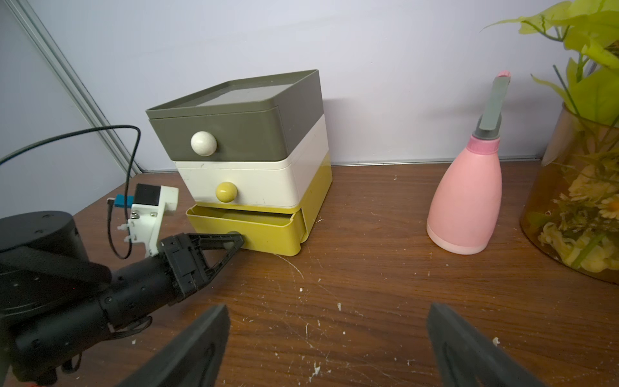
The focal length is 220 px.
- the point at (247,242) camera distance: 36.0 centimeters.
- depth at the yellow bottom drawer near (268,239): 34.1 centimeters.
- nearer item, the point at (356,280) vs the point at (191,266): The point at (191,266).
